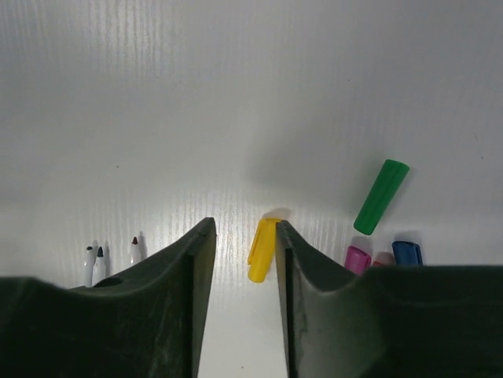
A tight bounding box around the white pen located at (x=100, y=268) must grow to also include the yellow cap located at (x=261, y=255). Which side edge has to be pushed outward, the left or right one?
right
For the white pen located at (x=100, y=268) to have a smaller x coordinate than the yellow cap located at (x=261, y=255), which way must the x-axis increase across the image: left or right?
right
